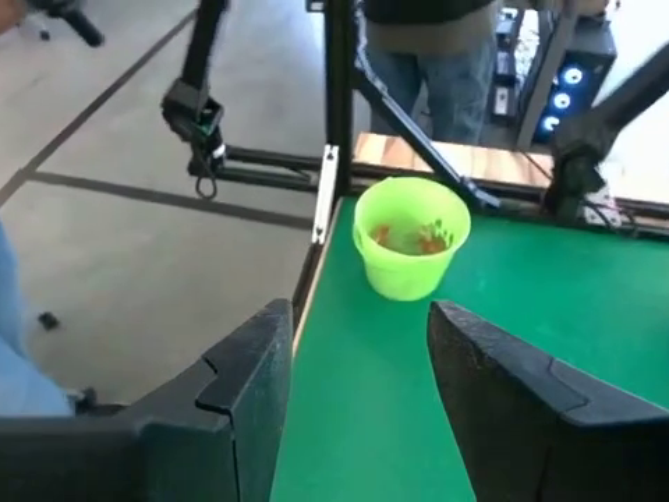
farther target (the spot at pixel 74,241, the spot at pixel 117,71) = spot at pixel 117,71
relative depth the spot at pixel 187,134 wrt the spot at pixel 417,301 (centimetres) = 11.7
distance camera to the spot at pixel 103,85 (centimetres) = 271.0
the spot at pixel 587,219 z-depth (centimetres) = 71.1
line length the spot at pixel 187,134 to the spot at pixel 417,301 (centimetres) = 46.5
spatial distance the spot at pixel 74,241 to the spot at pixel 587,219 (centimetres) = 187.8
